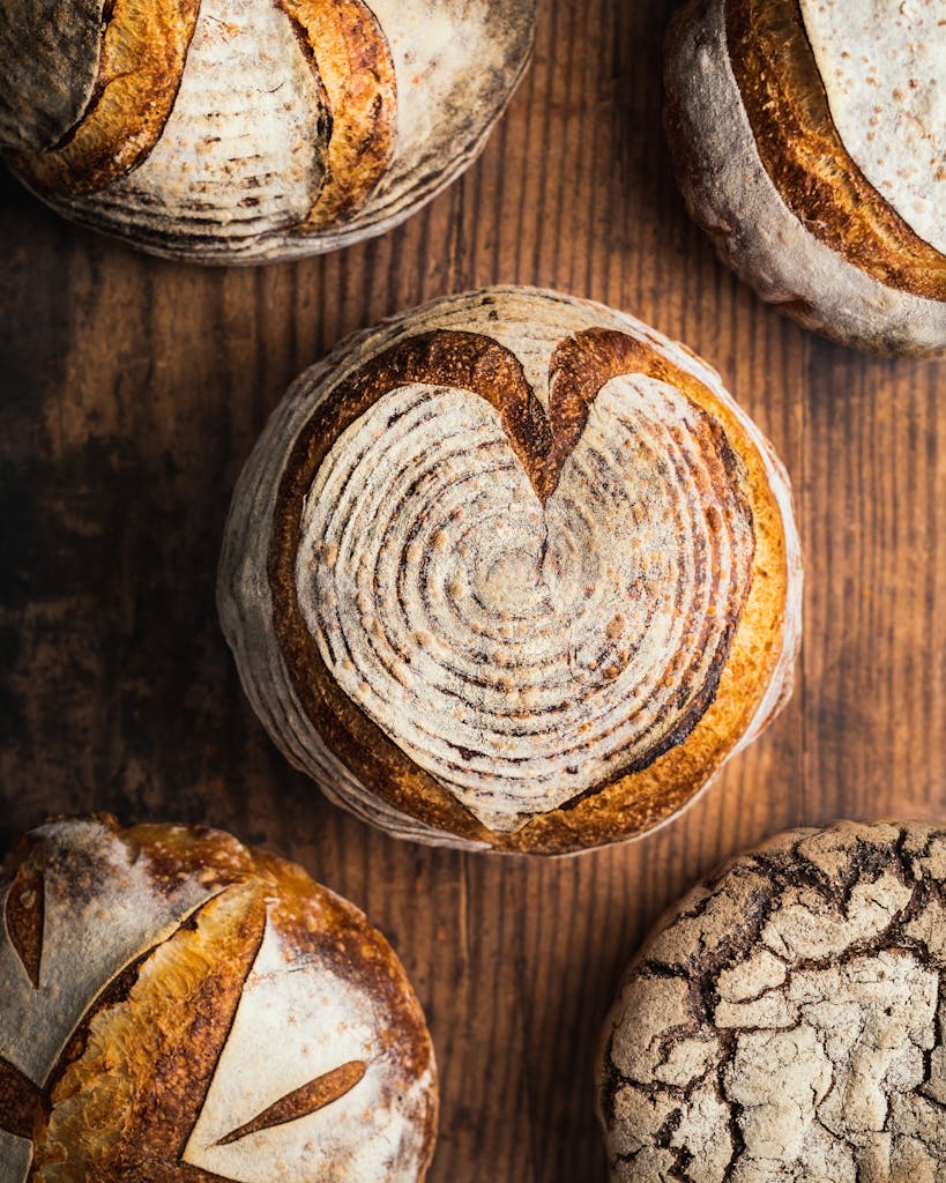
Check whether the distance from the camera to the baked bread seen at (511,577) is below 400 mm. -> No
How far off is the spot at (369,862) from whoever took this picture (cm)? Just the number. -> 87.0
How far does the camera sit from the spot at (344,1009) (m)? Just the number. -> 0.785
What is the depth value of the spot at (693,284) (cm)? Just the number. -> 87.1
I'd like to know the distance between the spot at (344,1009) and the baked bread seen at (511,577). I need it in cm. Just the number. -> 18.9
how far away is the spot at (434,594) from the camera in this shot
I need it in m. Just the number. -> 0.736
